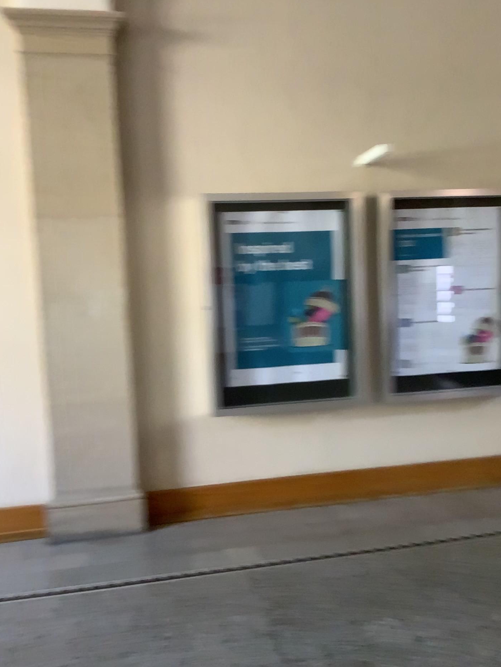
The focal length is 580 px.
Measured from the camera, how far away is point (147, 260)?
12.6ft

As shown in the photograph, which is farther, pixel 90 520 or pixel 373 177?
pixel 373 177

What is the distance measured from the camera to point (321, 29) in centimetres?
395

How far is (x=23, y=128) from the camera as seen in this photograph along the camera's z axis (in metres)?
3.48

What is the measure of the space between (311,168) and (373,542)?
8.19ft

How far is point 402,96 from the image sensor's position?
4.12m

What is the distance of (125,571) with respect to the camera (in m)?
3.25

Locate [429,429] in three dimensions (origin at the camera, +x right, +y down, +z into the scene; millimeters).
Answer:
(1362, 729, 4392)

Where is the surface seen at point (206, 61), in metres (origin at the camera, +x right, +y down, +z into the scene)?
(-0.29, -1.80, 3.79)

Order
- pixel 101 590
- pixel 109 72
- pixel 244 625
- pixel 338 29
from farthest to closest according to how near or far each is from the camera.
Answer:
1. pixel 338 29
2. pixel 109 72
3. pixel 101 590
4. pixel 244 625

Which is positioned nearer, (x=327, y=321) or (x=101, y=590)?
(x=101, y=590)

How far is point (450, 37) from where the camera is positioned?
13.6ft

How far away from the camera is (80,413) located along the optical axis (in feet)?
12.1

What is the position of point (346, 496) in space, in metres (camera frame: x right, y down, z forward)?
(0.70, 1.19, 4.22)

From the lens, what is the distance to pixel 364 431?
4288 millimetres

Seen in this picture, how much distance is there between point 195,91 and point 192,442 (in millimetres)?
2378

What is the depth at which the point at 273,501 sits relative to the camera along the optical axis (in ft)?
13.4

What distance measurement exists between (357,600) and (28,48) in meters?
3.61

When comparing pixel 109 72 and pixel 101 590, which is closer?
pixel 101 590

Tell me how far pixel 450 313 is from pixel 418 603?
2.13m

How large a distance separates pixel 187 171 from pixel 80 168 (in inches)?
27.5

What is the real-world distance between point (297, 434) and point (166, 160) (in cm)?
212

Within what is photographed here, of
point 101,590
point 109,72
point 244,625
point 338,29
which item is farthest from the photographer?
point 338,29
